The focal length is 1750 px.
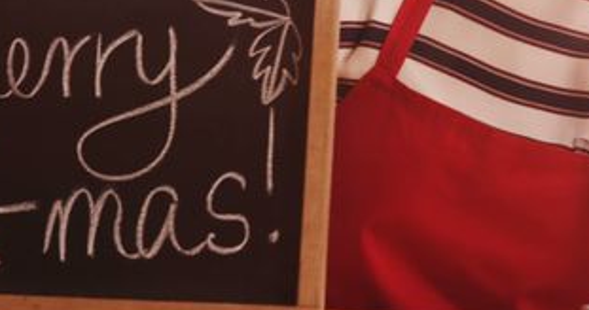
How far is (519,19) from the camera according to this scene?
1.91 meters

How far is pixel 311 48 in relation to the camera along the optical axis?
50.5 inches

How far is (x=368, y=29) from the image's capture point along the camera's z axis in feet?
6.17

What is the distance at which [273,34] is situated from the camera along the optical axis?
50.9 inches

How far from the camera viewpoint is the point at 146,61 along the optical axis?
130 cm

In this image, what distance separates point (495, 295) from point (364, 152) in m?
0.20

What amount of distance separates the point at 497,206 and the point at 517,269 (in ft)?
0.22

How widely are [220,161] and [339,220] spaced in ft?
1.93

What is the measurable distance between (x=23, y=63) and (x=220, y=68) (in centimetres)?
15

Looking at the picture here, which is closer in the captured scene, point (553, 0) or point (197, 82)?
point (197, 82)

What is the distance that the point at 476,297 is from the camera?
1.84 metres

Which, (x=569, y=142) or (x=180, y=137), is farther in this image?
(x=569, y=142)

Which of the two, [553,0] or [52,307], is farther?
[553,0]

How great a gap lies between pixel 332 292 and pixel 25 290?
632mm

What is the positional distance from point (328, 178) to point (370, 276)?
1.87 ft

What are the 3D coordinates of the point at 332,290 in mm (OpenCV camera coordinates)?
(40, 142, 1848)

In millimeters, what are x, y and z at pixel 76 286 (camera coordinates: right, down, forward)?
(-157, 95, 1258)

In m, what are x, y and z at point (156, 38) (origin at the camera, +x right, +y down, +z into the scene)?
(-0.10, -0.09, 1.30)

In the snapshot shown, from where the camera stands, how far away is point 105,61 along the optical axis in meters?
1.30

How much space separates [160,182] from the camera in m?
1.27

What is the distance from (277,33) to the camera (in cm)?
129
